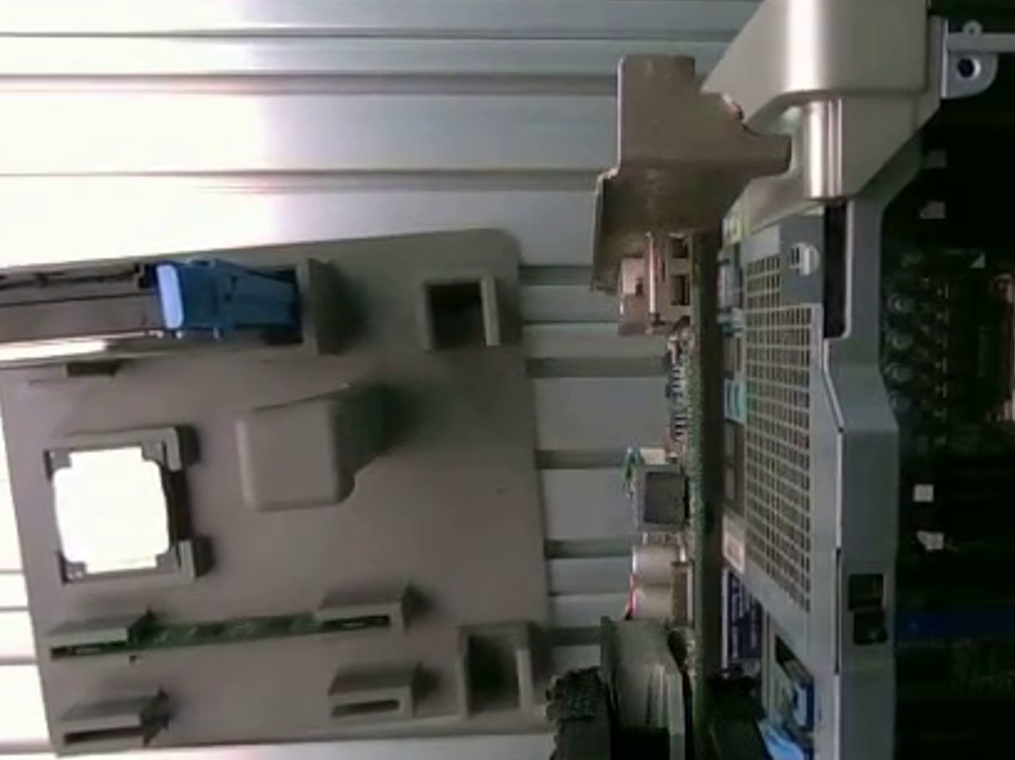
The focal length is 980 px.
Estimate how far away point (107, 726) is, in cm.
39.5
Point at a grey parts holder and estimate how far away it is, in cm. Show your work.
Position in the image: (284, 542)
Edge pixels: (19, 518), (536, 477)
Apparent size = √((536 - 19)² + (518 - 477)²) = 519 px
True size ≈ 21.6 cm
Depth = focal length × true size / apparent size = 980 × 21.6 / 519 = 40.8 cm
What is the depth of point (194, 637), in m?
0.409
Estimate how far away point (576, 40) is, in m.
0.412
